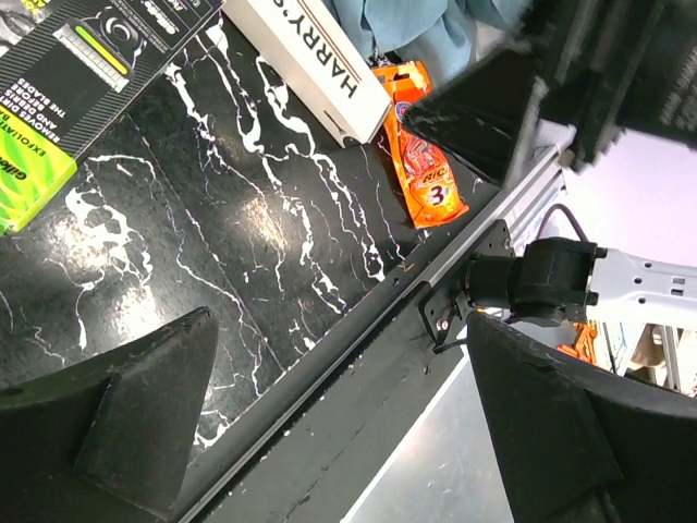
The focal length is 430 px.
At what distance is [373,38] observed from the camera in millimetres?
384

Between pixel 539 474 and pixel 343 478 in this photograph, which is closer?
pixel 539 474

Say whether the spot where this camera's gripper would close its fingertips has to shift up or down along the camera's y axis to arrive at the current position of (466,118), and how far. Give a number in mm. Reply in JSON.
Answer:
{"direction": "up", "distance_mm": 94}

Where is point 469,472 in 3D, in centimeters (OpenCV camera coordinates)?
(15.6, 26.9, 54.9)

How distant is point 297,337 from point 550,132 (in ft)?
1.805

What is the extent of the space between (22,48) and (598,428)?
0.267m

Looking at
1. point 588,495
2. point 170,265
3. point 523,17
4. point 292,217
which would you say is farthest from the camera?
point 292,217

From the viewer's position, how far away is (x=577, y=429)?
0.082 metres

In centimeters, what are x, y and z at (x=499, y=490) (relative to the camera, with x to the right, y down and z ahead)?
(21.3, 32.2, 60.1)

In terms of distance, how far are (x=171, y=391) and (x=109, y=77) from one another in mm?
189

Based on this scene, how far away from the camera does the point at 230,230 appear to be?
1.070 feet

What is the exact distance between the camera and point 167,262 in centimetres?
29.6

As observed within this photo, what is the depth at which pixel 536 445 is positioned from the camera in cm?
9.9

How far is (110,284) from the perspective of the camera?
0.895 feet

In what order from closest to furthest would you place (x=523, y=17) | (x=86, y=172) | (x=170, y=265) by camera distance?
(x=523, y=17) → (x=86, y=172) → (x=170, y=265)

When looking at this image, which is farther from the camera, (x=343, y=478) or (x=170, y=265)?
(x=343, y=478)

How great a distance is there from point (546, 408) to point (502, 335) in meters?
0.030

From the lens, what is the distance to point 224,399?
0.328 meters

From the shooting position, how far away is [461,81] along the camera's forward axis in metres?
0.209

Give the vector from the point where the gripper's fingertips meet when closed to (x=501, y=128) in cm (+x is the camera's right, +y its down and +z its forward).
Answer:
(7.4, -8.5, 5.2)

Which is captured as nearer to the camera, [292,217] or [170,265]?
[170,265]

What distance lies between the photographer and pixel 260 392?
0.349 meters

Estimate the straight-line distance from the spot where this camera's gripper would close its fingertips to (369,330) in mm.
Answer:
294

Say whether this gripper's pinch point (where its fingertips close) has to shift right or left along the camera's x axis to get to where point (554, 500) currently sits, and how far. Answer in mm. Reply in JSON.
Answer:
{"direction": "right", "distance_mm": 46}

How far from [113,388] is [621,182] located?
2.471 ft

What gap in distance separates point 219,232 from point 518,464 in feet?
0.873

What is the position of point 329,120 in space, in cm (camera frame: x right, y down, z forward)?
(-1.8, -12.5, 36.5)
